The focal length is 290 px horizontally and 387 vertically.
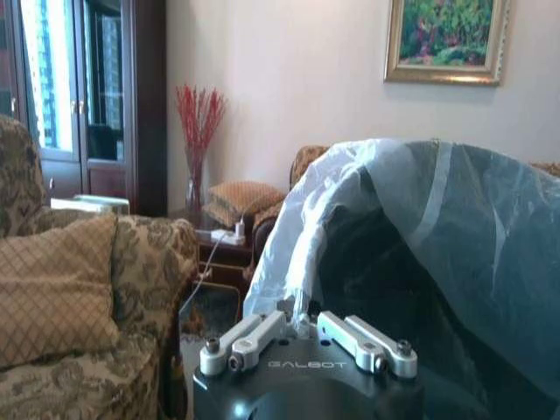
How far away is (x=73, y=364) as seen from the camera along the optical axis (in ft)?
2.392

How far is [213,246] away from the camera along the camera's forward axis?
155.3 centimetres

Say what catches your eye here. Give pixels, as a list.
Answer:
- bagged bin [420,262]

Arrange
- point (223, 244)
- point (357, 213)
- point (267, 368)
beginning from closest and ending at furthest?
point (267, 368)
point (357, 213)
point (223, 244)

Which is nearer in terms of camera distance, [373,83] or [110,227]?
[110,227]

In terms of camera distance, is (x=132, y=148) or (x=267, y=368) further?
(x=132, y=148)

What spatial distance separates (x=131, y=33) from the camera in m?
1.977

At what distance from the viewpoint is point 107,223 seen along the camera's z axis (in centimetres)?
101.7

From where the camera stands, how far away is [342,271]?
0.233 meters

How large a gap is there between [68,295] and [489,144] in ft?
8.335

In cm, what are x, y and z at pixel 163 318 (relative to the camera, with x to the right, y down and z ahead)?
(-40.2, 27.1, 93.1)

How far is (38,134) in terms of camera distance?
7.176 ft

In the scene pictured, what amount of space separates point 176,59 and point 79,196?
3.627 feet

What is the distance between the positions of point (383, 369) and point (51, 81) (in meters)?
2.847

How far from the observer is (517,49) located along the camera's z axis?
2.009 m

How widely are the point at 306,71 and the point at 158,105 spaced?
3.955 ft

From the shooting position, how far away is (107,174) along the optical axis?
2.100 m

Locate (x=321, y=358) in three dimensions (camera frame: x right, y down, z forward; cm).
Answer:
(1.7, 5.2, 13.3)
